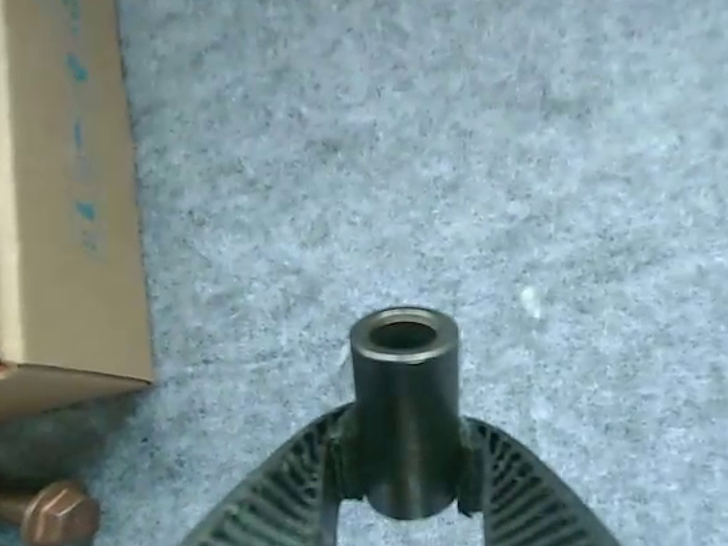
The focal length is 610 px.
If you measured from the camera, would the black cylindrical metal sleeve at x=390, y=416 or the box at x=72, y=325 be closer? It looks like the black cylindrical metal sleeve is nearer.
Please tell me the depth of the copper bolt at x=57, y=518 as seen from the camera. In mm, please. Roughly 163 mm from the viewpoint.
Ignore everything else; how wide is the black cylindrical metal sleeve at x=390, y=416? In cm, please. I'd estimate 1.9 cm.
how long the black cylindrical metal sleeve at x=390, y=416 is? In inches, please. Probably 1.5 in.
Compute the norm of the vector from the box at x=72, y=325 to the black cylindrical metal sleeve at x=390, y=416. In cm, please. Roughly 9.7 cm.
